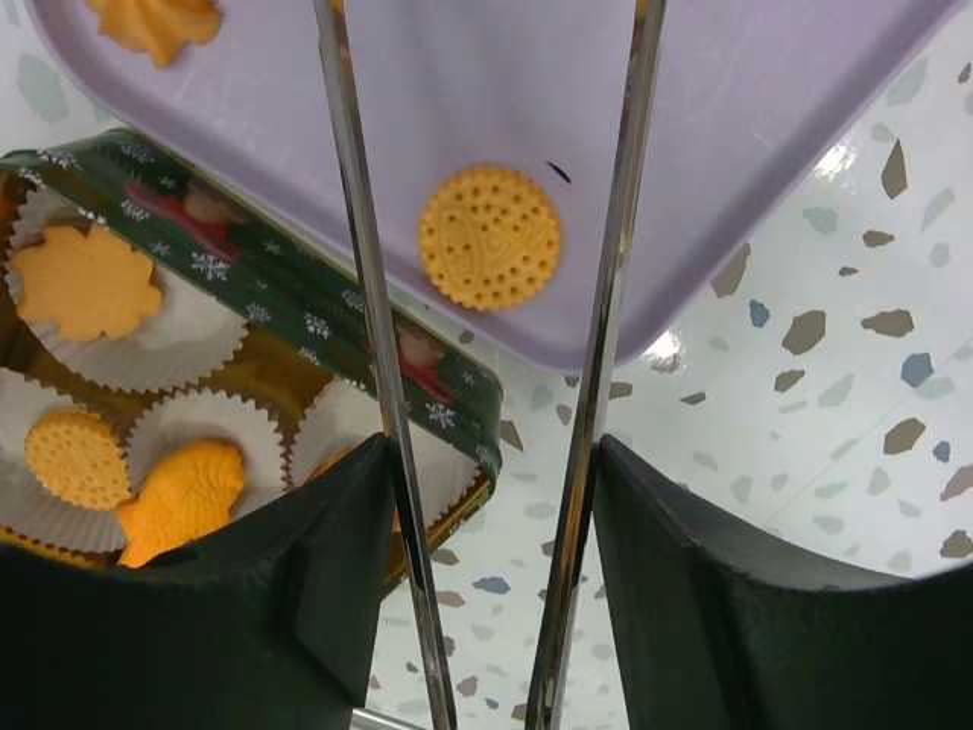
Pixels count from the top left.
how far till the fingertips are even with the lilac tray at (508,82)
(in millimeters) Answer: 102 mm
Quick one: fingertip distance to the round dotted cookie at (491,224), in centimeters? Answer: 8.0 cm
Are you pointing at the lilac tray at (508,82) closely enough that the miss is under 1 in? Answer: No
